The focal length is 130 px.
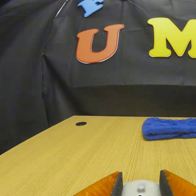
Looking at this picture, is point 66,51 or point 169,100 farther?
point 66,51

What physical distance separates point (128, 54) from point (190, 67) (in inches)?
12.29

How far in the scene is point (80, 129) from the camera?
1.756 ft

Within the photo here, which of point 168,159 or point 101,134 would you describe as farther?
point 101,134

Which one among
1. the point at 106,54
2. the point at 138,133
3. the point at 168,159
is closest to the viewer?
the point at 168,159

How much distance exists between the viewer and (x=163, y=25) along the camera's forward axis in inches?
21.11

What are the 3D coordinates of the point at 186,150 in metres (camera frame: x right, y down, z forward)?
(0.225, 0.151, 0.255)

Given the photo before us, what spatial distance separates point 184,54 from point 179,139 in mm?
457

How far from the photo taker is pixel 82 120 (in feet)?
2.199

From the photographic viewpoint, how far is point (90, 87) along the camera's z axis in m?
0.737

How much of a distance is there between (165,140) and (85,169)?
0.840 feet

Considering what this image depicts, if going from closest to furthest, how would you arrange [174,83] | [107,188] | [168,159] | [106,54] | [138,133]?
[107,188] → [168,159] → [138,133] → [174,83] → [106,54]

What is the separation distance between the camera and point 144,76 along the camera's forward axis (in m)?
0.598

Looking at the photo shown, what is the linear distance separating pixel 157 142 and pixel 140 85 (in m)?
0.355

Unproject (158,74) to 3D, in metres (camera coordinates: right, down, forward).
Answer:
(0.274, -0.135, 0.565)

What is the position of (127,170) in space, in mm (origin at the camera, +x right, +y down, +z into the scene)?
(51, 169, 226)

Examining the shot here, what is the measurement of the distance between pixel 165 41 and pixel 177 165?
618 mm

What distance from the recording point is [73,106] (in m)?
0.823

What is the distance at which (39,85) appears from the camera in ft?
2.779

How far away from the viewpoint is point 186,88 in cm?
50.0

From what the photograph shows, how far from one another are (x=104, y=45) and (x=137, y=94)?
0.374 metres

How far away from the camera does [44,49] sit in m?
0.852

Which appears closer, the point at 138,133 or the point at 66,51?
the point at 138,133
